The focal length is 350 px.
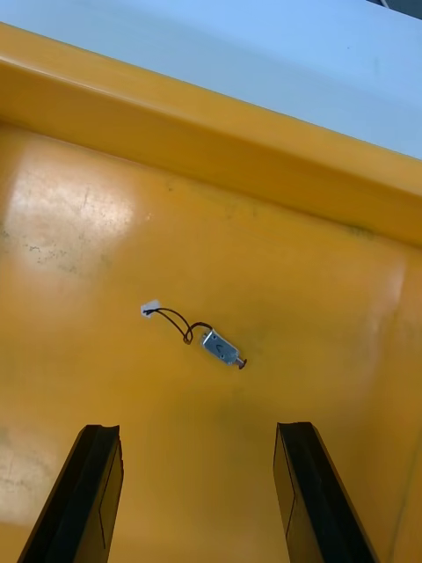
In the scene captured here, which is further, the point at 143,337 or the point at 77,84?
the point at 143,337

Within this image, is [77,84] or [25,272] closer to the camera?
[77,84]

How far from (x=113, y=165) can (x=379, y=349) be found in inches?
7.73

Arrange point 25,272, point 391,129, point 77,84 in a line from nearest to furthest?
1. point 77,84
2. point 25,272
3. point 391,129

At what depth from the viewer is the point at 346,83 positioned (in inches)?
8.47

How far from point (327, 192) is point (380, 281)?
0.266ft

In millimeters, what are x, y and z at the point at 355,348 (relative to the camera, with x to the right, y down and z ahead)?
(95, 47, 213)

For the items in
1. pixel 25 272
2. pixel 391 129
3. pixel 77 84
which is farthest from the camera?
pixel 391 129

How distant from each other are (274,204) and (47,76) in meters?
0.132

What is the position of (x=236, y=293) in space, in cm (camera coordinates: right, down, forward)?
(2.0, 1.2, 20.6)

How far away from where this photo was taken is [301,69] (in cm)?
21.3

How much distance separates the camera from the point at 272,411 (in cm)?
20.8

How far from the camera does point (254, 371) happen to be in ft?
0.680

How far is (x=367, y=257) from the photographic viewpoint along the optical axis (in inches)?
8.42

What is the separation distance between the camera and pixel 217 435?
0.205 m

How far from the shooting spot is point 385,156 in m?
0.143

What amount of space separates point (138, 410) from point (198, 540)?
0.087 m

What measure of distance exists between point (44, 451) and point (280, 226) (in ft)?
0.622

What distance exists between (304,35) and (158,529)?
1.026 ft

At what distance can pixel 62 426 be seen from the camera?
0.197 meters

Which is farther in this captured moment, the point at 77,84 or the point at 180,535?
the point at 180,535

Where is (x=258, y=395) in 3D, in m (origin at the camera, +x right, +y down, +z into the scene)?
(0.034, 0.074, 0.207)

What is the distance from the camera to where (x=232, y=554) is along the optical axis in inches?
8.12
